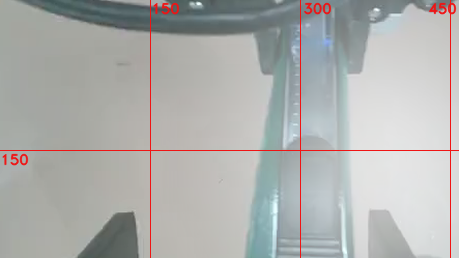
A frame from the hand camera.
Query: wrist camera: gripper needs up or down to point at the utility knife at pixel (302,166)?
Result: To point straight at the utility knife at pixel (302,166), the robot's hand shifts in its camera picture up.
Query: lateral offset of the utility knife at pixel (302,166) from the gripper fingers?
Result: The TCP must translate sideways to align with the utility knife at pixel (302,166), by 1.7 cm right.
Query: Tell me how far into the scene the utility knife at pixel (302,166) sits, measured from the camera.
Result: The range from the camera to the utility knife at pixel (302,166) is 13.7 cm.
